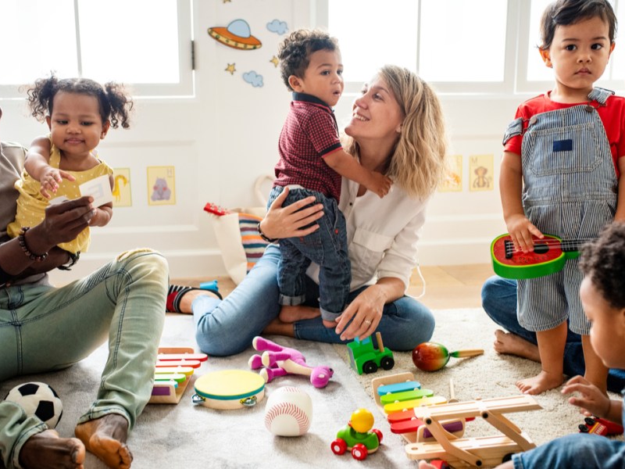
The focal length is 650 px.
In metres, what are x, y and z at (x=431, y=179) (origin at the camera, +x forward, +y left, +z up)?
(1.92, -0.35, 0.16)

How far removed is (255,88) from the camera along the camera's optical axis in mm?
3022

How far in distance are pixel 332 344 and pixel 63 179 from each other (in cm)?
96

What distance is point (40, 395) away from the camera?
1456 millimetres

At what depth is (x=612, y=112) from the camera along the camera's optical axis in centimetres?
165

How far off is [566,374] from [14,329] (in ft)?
4.82

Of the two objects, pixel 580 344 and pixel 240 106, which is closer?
pixel 580 344

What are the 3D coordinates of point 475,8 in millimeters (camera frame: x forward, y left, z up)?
(3224, -795, 1105)

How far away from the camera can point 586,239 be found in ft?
5.37

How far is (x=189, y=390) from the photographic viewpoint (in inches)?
69.3

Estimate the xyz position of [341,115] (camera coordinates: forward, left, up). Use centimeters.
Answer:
(309, -14, 56)

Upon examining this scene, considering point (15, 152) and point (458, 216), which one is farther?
point (458, 216)

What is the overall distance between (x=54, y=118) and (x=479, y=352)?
141cm

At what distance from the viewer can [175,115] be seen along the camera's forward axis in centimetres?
298

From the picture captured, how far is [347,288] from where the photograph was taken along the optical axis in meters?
1.99

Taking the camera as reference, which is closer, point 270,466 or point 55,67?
point 270,466

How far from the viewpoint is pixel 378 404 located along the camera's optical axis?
5.43ft

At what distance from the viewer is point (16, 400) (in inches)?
56.1

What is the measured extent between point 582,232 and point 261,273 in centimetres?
99

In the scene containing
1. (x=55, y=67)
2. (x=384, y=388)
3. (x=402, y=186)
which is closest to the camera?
(x=384, y=388)

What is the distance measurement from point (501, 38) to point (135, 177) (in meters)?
1.90

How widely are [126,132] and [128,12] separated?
0.55 meters

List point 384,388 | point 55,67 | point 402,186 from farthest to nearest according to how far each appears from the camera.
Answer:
point 55,67
point 402,186
point 384,388
